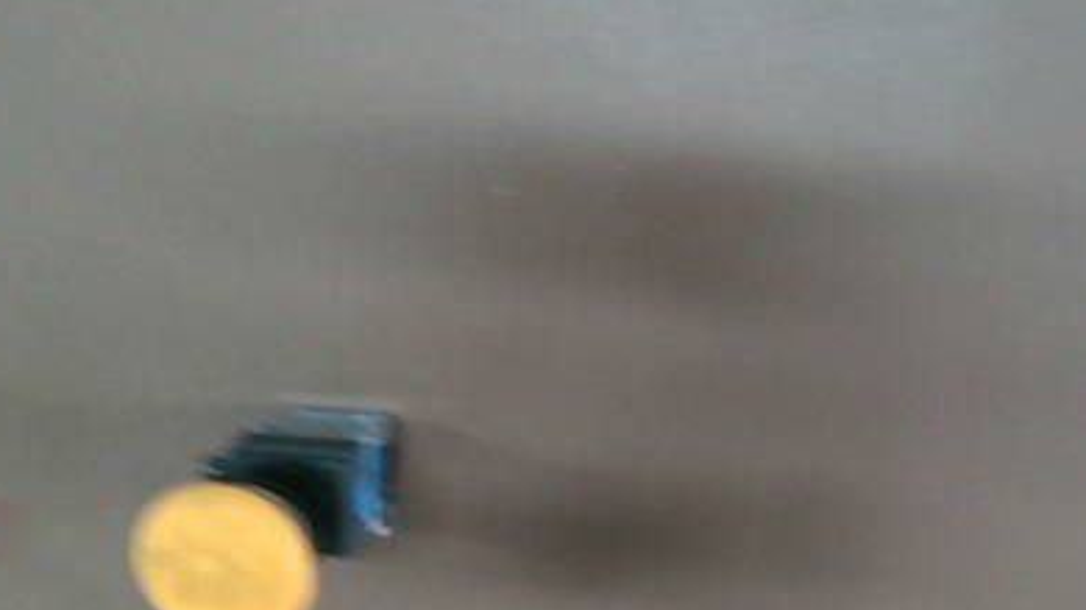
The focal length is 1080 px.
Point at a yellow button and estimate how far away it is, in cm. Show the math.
Location: (221, 550)
Opposite edges: (132, 564), (316, 564)
Size in the image = 316 − 132 = 184 px
Physical size ≈ 4.0 cm
Depth = focal length × physical size ÷ size in the image = 1080 × 4.0 ÷ 184 = 23.5 cm
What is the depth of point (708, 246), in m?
0.291
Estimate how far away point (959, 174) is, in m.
0.284
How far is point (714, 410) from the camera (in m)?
0.305
